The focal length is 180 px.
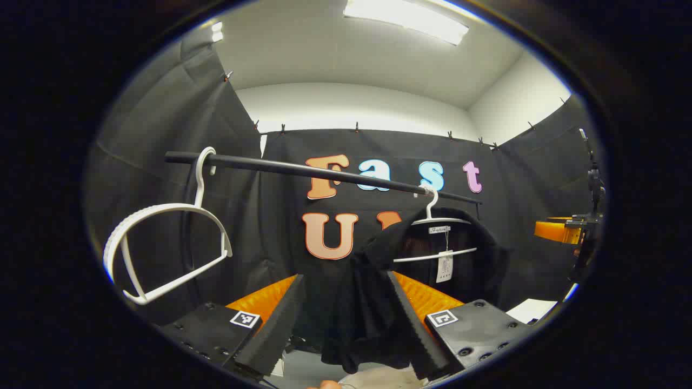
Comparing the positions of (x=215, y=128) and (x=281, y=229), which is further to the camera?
(x=281, y=229)

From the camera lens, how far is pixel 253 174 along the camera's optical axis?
3.402 ft

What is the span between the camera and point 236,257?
27.63 inches

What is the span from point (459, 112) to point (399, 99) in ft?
4.372

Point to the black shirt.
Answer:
(373, 302)

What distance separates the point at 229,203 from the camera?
0.730 m

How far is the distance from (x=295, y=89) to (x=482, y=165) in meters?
2.995

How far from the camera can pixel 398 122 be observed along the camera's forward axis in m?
2.343

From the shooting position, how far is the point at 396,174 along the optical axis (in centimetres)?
120.1

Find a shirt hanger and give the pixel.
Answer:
[431,219]

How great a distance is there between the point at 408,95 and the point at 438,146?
2116mm

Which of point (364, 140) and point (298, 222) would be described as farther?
point (364, 140)

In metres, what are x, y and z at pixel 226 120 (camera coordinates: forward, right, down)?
(0.667, -0.622, -0.458)

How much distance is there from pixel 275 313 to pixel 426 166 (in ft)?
4.418

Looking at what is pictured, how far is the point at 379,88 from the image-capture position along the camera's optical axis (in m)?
2.533

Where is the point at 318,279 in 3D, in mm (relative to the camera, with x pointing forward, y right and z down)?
(955, -166, 586)

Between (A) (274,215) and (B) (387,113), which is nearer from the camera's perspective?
(A) (274,215)

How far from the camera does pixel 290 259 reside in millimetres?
989

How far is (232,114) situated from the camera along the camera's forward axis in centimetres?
71.2

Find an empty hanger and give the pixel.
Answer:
[162,243]
